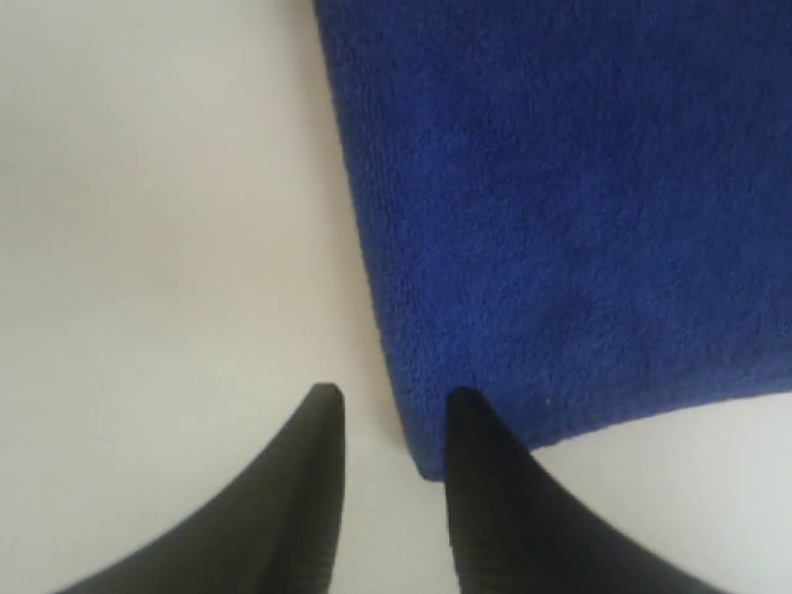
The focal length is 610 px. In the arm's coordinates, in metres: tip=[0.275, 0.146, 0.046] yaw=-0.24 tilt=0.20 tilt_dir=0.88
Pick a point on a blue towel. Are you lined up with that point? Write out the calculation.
Blue towel: pixel (571, 166)
Where the gripper would land: (375, 358)
Offset right in the picture ≈ 0.048 m
Offset up in the picture ≈ 0.052 m
Picture right, in the arm's axes = (cos(yaw), sin(yaw)) = (cos(-0.24), sin(-0.24)) = (0.971, -0.238)
Picture up, in the arm's axes = (-sin(yaw), cos(yaw)) = (0.238, 0.971)
Move = offset right × picture right + offset up × picture up = 0.048 × (0.971, -0.238) + 0.052 × (0.238, 0.971) = (0.059, 0.039) m
New position = tip + move = (0.275, 0.146) + (0.059, 0.039) = (0.334, 0.185) m
Length of the move = √(0.059² + 0.039²) = 0.071 m
Lined up (within 0.02 m)? 0.071 ≥ 0.02, so no
